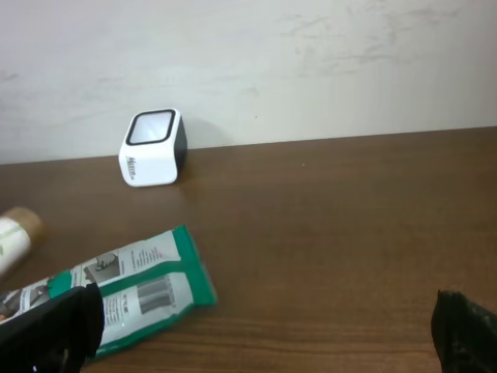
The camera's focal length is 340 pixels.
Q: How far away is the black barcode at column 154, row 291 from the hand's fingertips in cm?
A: roughly 24.9 centimeters
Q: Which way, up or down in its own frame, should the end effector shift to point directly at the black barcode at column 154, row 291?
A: down
